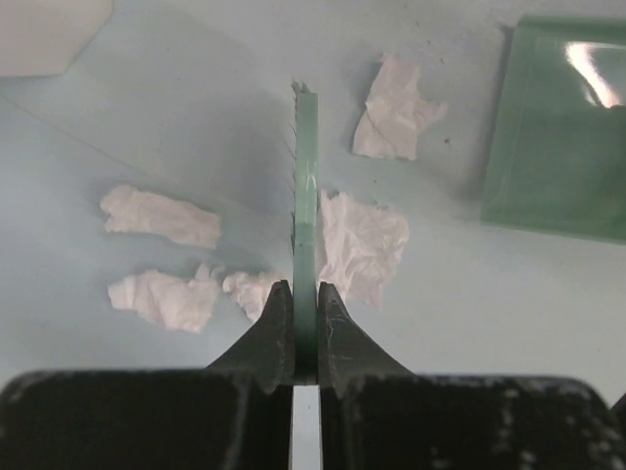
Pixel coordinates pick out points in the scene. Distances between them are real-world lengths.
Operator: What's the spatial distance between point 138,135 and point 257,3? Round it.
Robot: approx. 13cm
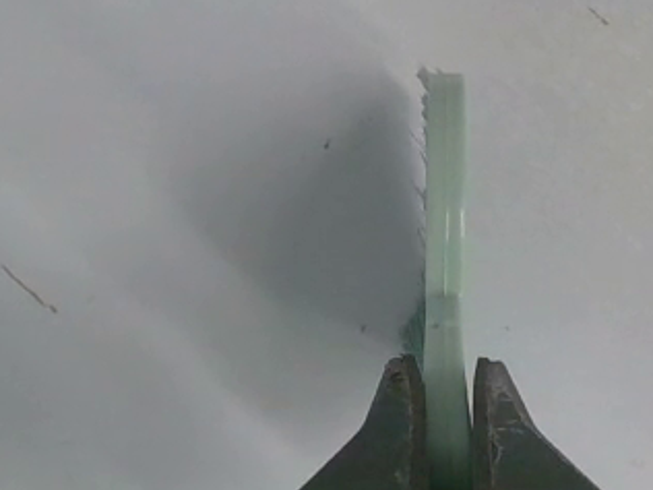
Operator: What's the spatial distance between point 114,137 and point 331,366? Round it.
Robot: approx. 12cm
